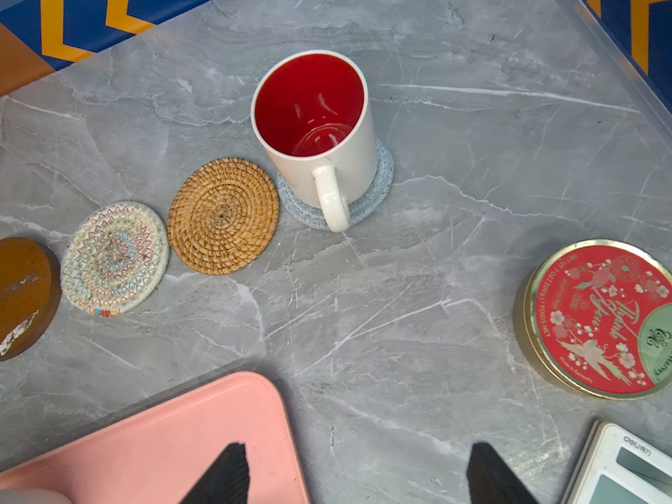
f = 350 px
- far object the brown wooden disc coaster at 2,299 vs the point at 480,281: the brown wooden disc coaster at 2,299
- distance camera to the point at 427,456: 24.4 cm
- line length the brown wooden disc coaster at 2,299 to the point at 509,168: 47.2 cm
- distance camera to the point at 652,161: 27.0 cm
